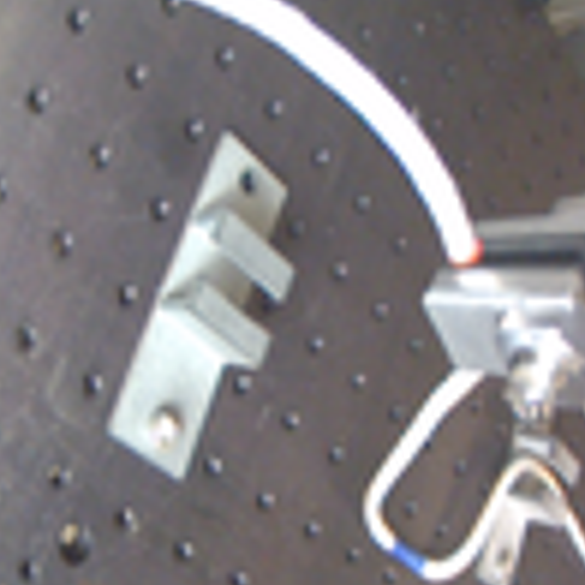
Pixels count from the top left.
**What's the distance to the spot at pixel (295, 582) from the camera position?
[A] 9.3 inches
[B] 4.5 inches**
A

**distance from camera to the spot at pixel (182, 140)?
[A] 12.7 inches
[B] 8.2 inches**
B

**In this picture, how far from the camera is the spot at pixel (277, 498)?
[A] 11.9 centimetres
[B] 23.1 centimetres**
B

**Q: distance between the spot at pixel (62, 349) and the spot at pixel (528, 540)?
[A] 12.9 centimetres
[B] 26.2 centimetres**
B

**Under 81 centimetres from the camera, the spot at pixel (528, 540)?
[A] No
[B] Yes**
B

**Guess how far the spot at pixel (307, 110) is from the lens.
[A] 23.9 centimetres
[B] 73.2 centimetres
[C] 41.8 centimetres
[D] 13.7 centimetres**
A

